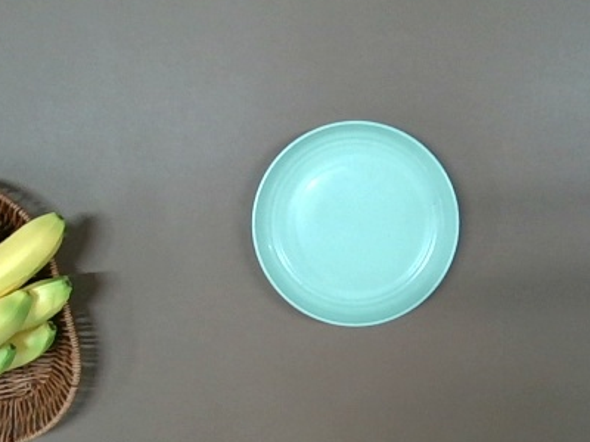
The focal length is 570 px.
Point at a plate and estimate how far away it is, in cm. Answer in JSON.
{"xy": [356, 209], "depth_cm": 56.8}
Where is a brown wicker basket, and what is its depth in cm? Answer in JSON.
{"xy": [2, 414], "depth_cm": 60.0}
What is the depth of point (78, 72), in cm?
54.6
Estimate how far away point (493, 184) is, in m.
0.568
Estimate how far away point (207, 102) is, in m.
0.552
